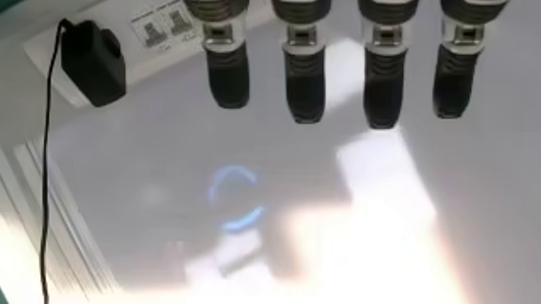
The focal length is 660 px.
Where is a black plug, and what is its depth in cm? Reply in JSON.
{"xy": [90, 56], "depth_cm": 41.8}
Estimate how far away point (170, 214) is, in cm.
53.7
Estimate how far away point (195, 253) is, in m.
0.54
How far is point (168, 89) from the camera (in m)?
0.52
